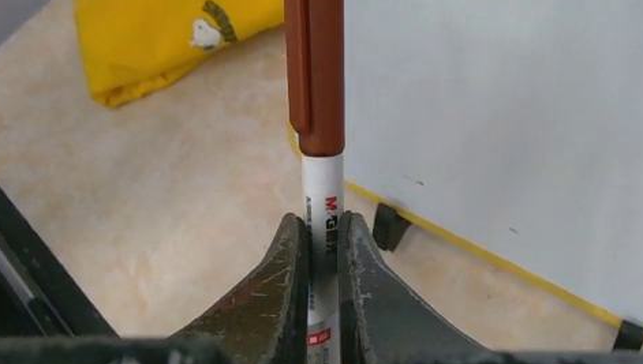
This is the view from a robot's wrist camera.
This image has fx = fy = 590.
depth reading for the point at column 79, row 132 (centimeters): 56.2
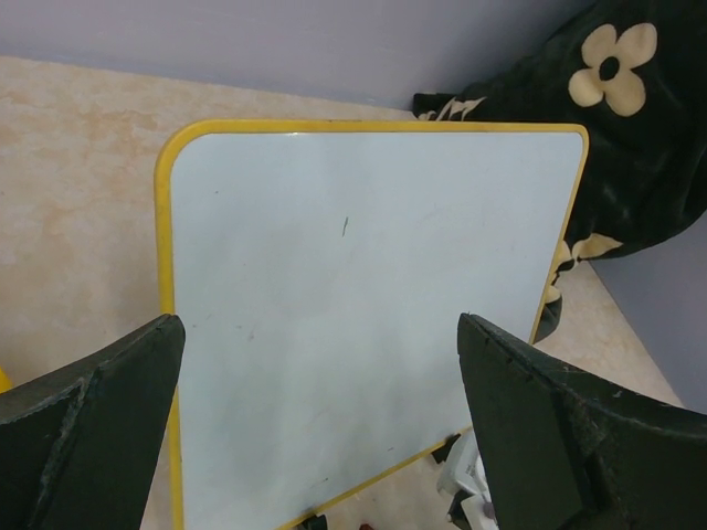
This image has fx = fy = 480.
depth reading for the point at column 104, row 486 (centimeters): 9.4
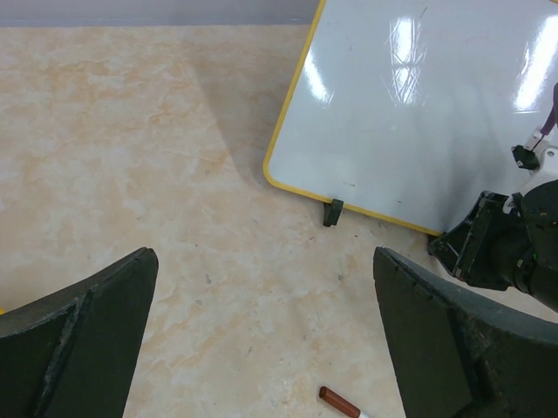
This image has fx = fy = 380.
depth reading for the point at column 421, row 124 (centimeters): 42.9
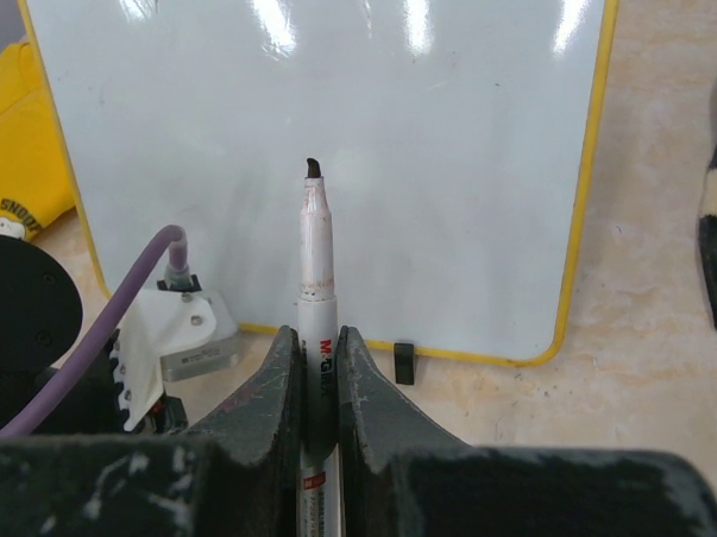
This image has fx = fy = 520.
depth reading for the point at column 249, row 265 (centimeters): 35.9
